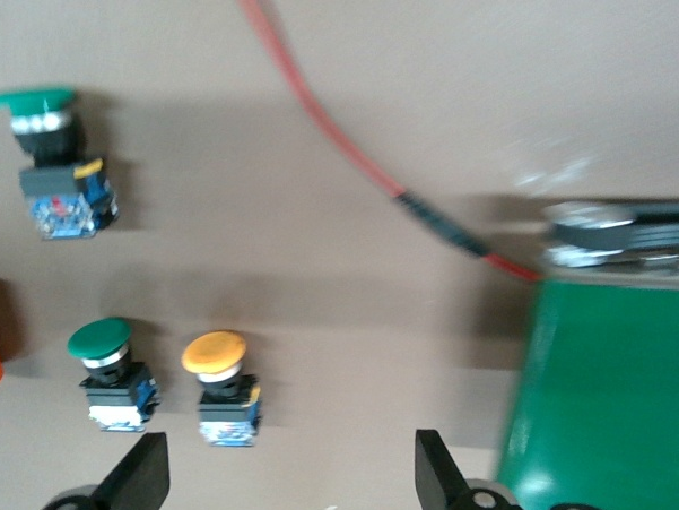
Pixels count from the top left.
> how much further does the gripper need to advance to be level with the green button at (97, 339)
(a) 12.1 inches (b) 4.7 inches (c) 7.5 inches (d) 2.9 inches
b
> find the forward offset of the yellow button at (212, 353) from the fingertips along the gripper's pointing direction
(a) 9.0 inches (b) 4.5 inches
b
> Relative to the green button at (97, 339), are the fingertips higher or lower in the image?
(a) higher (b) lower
b
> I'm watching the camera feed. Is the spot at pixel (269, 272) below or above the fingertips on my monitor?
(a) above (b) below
a
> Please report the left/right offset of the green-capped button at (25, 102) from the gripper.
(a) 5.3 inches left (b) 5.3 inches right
a
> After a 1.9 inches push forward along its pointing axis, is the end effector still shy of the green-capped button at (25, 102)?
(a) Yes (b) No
a
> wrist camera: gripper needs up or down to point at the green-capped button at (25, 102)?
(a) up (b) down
a
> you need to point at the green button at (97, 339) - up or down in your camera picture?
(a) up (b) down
a
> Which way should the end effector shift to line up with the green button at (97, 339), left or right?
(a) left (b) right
a
